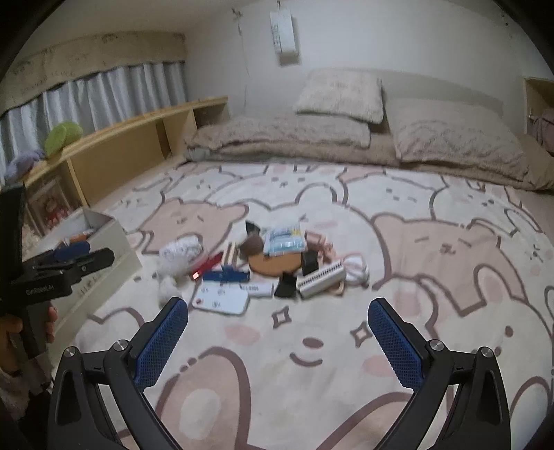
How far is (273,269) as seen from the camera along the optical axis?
322 mm

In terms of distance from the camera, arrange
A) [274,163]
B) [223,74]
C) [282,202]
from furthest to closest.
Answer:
[223,74] > [274,163] > [282,202]

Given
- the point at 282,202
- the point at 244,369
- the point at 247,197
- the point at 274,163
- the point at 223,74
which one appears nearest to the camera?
the point at 244,369

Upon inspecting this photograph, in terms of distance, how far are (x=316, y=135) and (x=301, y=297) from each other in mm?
661

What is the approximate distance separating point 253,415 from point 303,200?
0.445 meters

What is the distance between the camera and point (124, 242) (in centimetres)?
33.3

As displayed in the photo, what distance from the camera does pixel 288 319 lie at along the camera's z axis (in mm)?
252

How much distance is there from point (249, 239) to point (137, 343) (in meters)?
0.290

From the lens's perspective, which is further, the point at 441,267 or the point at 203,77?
the point at 203,77

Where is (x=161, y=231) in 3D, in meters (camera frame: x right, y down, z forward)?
(-0.300, -0.018, 0.485)

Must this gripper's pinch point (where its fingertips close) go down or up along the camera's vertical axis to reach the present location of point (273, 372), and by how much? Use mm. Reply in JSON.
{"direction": "down", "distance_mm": 106}

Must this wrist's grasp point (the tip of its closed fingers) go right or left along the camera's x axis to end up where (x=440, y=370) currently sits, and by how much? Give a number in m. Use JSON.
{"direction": "right", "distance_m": 0.056}

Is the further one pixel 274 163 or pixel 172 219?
pixel 274 163

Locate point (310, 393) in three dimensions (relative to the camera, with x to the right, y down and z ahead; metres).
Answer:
(0.030, 0.153, 0.170)

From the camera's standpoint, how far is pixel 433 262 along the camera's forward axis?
28.4 cm

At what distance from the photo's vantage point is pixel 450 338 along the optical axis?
0.577 feet

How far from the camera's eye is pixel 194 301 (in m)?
0.288

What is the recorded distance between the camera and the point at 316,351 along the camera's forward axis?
0.689ft

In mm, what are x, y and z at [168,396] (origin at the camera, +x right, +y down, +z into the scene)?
(-125, 178, 167)

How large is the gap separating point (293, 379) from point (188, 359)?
5.01 inches

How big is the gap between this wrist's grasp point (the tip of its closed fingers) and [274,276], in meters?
0.189

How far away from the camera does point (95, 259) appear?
0.139 m

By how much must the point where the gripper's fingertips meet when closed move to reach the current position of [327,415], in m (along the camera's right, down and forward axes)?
(0.044, 0.130, 0.017)

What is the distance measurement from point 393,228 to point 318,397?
32.7 centimetres

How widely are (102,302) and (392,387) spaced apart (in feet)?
1.522

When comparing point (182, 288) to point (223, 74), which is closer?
point (182, 288)

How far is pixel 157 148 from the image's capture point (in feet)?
3.363
